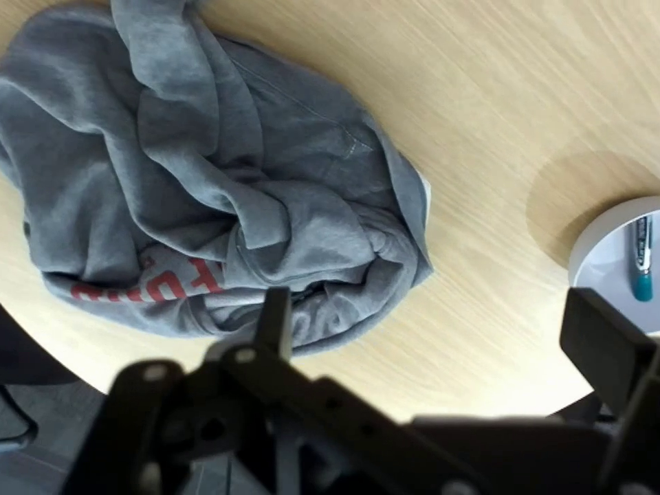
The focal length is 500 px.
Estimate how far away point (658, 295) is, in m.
0.598
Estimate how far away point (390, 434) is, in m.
0.083
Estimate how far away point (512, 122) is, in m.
0.505
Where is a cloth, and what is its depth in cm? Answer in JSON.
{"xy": [218, 184], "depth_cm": 43.6}
